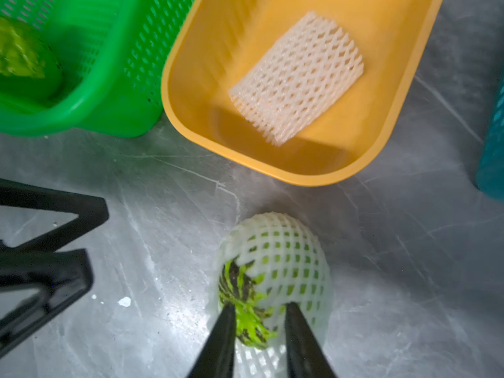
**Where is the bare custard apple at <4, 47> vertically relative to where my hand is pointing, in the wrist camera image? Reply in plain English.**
In the gripper's frame, the bare custard apple at <4, 47>'s up/down displacement from the approach line is 108 millimetres up.

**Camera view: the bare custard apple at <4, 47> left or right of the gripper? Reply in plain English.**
The bare custard apple at <4, 47> lies to the gripper's left.

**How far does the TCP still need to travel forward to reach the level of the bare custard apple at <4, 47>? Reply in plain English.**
Only counting the approach direction, the bare custard apple at <4, 47> is forward of the fingertip plane by 180 millimetres.

